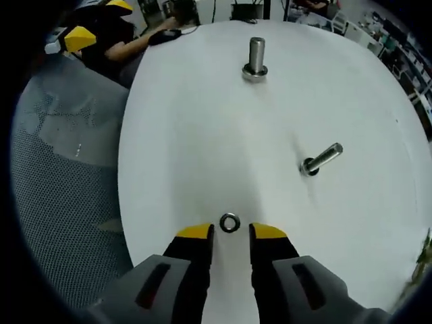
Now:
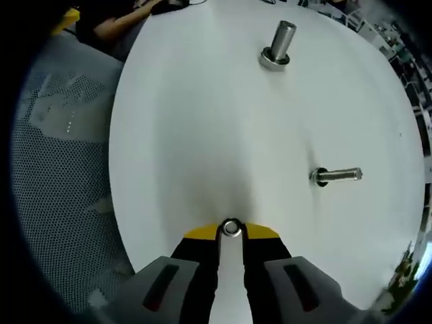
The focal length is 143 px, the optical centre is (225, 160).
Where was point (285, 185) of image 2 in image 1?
[275, 178]
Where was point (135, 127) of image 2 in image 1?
[141, 143]
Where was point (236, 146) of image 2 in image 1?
[226, 148]
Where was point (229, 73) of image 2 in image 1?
[217, 91]
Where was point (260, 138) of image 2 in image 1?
[247, 139]
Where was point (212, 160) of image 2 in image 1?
[205, 163]
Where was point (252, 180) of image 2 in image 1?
[242, 177]
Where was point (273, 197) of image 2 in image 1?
[265, 191]
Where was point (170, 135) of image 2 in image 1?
[170, 146]
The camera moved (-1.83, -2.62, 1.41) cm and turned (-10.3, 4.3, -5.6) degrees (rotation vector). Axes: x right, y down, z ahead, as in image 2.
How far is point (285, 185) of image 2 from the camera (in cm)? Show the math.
In image 1: (275, 178)
Lens distortion: small
Without the rotation = (275, 178) rotated by (10.3, -4.3, 5.6) degrees = (262, 156)
Parallax in y = 156 - 185 = -29 px
Pixels from centre = 156 - 160 = -4 px
Depth = (focal length * move down - pixels from centre * move ahead) / parallax = (143 * (-2.62) - (-4) * 1.41) / (-29) = (-374.66 - (-5.64)) / (-29) = -369.02 / (-29) = 12.7 cm
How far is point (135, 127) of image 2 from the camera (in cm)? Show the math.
In image 1: (141, 143)
Lens distortion: too large to triangulate
Estimated depth ~ 13.4 cm
